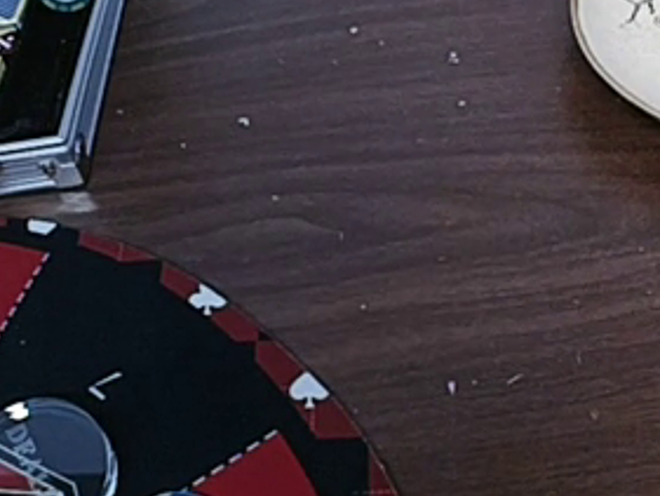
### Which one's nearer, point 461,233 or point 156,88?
point 461,233

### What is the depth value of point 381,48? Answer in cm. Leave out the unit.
41.1

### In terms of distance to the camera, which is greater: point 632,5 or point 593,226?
point 632,5

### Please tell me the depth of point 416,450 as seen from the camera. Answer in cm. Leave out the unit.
27.5

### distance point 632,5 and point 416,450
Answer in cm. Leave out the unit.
27.1

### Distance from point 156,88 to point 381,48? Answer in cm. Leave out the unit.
12.1

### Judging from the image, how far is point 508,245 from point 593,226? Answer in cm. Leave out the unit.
3.9

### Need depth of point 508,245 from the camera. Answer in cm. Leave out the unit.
32.5

